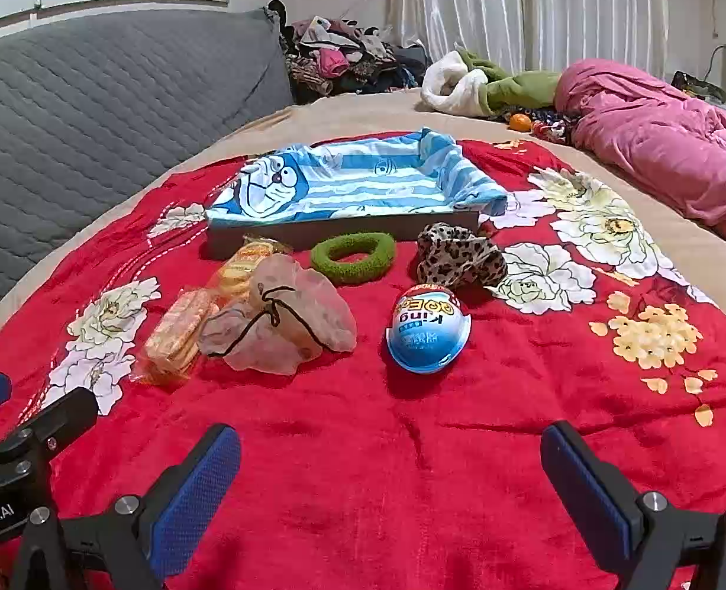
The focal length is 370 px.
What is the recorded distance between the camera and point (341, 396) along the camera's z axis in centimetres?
20.4

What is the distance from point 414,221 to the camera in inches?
14.00

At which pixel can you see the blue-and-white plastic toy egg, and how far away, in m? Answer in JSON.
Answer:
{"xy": [428, 331], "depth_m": 0.202}

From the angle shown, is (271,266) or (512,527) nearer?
(512,527)

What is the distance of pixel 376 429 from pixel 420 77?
7.735 feet

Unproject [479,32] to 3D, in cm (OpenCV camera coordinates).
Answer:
(75.2, -184.5, 194.7)

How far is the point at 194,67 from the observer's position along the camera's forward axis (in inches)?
38.15

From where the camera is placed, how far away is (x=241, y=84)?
123.4 centimetres

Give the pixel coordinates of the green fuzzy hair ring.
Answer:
[354,257]

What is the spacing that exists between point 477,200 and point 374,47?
2.010 metres

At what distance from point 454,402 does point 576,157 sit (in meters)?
0.681

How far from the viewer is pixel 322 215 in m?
0.367

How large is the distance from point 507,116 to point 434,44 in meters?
1.727

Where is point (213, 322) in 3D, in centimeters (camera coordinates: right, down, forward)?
(-10.0, 1.7, 22.7)

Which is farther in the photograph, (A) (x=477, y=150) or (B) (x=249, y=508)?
(A) (x=477, y=150)

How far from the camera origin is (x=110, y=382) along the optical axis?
23.7 centimetres

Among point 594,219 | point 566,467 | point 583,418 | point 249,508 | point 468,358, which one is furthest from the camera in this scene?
point 594,219

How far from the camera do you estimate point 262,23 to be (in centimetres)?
139.3

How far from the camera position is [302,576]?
0.119m

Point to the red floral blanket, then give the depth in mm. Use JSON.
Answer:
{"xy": [426, 499], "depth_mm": 149}
